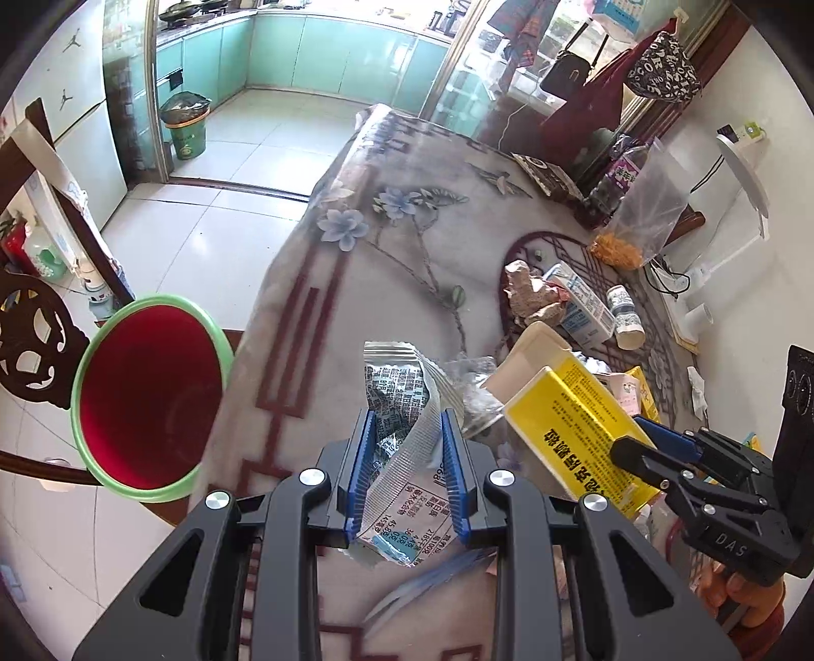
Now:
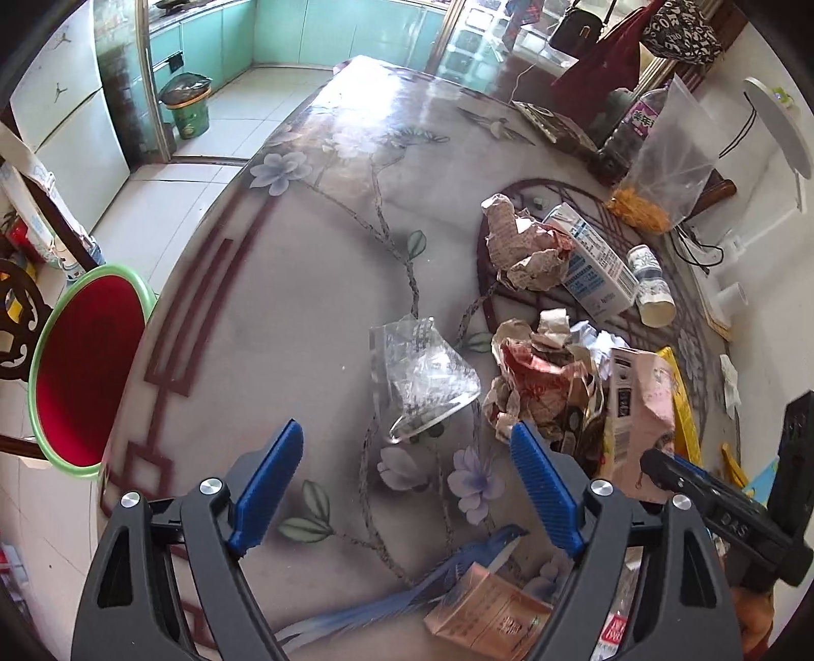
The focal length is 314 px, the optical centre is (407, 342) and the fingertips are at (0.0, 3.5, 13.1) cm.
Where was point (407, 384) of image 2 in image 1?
[472, 400]
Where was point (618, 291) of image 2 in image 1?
[601, 327]
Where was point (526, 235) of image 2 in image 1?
[540, 293]
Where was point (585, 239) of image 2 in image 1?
[577, 290]
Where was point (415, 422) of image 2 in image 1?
[474, 427]
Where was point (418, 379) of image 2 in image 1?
[478, 396]
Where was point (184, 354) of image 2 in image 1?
[294, 385]
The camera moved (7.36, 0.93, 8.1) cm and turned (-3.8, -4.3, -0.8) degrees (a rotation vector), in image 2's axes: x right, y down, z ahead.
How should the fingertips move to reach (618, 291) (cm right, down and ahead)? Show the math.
Same point in image 1: (601, 327)
Lens distortion: noticeable, but triangulation still works here
Without the rotation = (601, 327) rotated by (3.8, 4.3, 0.8) degrees = (637, 308)
Parallax in x = 637 - 618 = 19 px
Pixels from centre = 637 - 407 = 230 px
Depth = (focal length × move right - pixels from centre × move ahead) / parallax = (314 × 7.36 - 230 × 8.1) / 19 = (2311.04 - 1863) / 19 = 448.04 / 19 = 23.6 cm
Right of the camera ≈ 19.2 cm
Down from the camera ≈ -4.7 cm
Offset = (right, down, depth) - fingertips = (19.2, -4.7, 23.6) - (0.0, 3.5, 13.1) = (19.2, -8.2, 10.5) cm
Between the fingers? no
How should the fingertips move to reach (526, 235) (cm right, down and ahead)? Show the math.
Same point in image 1: (540, 293)
Lens distortion: small
Without the rotation = (540, 293) rotated by (3.8, 4.3, 0.8) degrees = (572, 271)
Parallax in x = 572 - 526 = 46 px
Pixels from centre = 572 - 407 = 165 px
Depth = (focal length × move right - pixels from centre × move ahead) / parallax = (314 × 7.36 - 165 × 8.1) / 46 = (2311.04 - 1336.5) / 46 = 974.54 / 46 = 21.2 cm
Right of the camera ≈ 8.8 cm
Down from the camera ≈ -8.0 cm
Offset = (right, down, depth) - fingertips = (8.8, -8.0, 21.2) - (0.0, 3.5, 13.1) = (8.8, -11.5, 8.1) cm
Between the fingers? no
